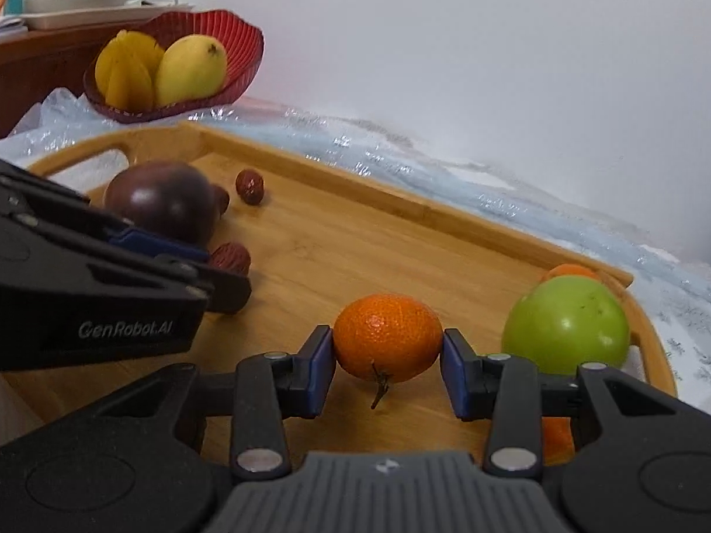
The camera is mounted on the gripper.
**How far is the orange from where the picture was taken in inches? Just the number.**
5.1

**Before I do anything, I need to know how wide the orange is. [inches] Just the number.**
1.4

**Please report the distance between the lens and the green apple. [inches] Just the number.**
6.4

